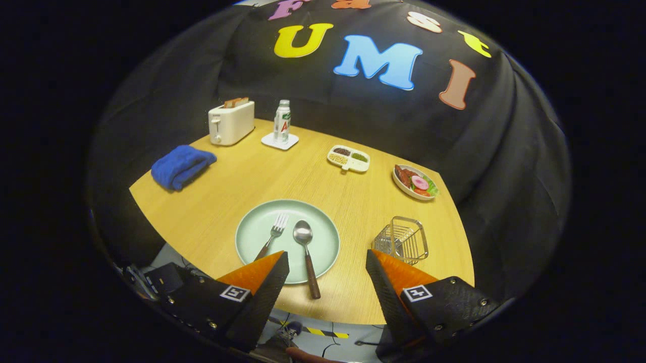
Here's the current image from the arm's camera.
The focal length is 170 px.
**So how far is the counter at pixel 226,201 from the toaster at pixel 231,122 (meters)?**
0.37m

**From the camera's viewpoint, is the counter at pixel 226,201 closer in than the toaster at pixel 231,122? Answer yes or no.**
Yes

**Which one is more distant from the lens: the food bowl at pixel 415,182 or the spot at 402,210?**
The food bowl at pixel 415,182

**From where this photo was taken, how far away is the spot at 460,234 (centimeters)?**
40cm

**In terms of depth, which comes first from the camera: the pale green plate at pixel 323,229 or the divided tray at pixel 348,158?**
The pale green plate

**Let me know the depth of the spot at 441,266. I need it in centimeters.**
29cm

